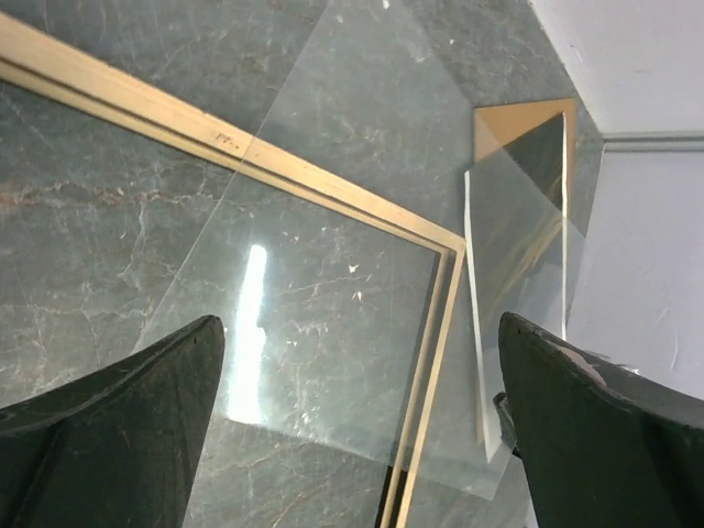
**Given the grey counter at (x=23, y=253) and the brown board at (x=507, y=119), return the one farther from the camera.**
The brown board

**The spot at (x=147, y=28) or the spot at (x=391, y=87): which one is nearer the camera?**
The spot at (x=147, y=28)

**Pick the farther one: the spot at (x=277, y=45) or the spot at (x=558, y=65).**
The spot at (x=558, y=65)

